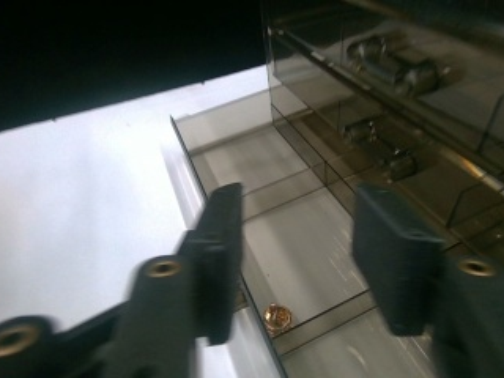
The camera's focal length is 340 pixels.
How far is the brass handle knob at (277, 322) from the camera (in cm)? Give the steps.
Physical size: about 1.2 cm
Opposite edges: (277, 304), (277, 334)
Size in pixels = 334 - 304 = 30 px
Depth = focal length * physical size / size in pixels = 340 * 1.2 / 30 = 13.6 cm
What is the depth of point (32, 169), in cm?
24.2
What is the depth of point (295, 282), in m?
0.155
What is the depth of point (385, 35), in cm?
11.7
